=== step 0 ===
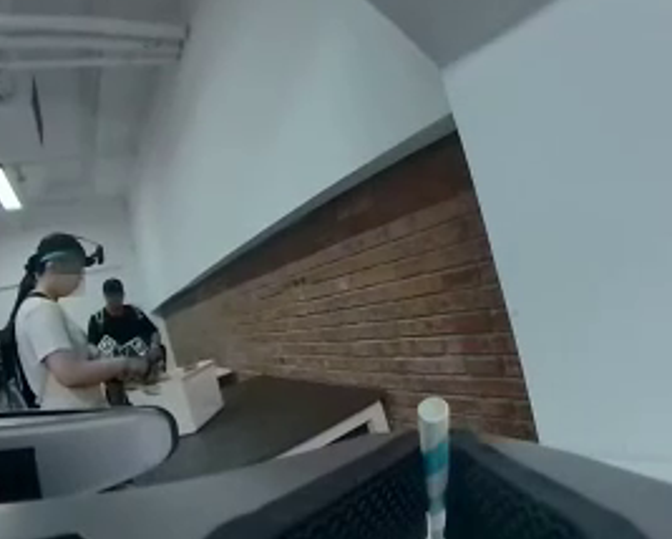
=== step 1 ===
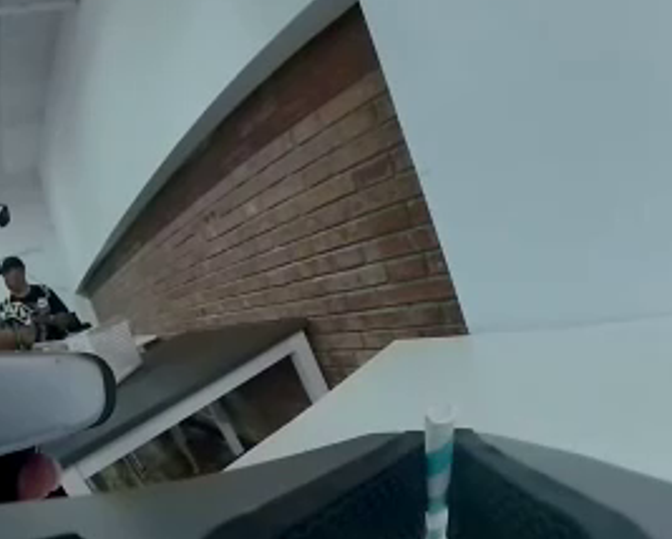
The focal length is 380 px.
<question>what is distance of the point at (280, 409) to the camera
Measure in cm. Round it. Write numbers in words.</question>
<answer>One hundred fifty-seven centimetres</answer>
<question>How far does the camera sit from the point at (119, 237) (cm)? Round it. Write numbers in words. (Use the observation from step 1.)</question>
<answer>Two hundred fifty-six centimetres</answer>
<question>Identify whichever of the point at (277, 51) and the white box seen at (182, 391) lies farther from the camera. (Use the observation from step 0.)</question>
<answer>The white box seen at (182, 391)</answer>
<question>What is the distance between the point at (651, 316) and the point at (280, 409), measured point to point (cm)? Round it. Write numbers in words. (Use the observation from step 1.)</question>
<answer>One hundred forty-five centimetres</answer>
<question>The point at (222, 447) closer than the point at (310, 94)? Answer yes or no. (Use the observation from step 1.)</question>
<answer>No</answer>
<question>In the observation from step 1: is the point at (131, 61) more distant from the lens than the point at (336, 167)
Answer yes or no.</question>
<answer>Yes</answer>
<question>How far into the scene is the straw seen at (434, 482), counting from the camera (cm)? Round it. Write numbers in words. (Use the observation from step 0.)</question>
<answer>Ten centimetres</answer>
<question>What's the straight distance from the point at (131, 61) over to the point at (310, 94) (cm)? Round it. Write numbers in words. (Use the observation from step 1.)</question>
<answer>Ninety-five centimetres</answer>
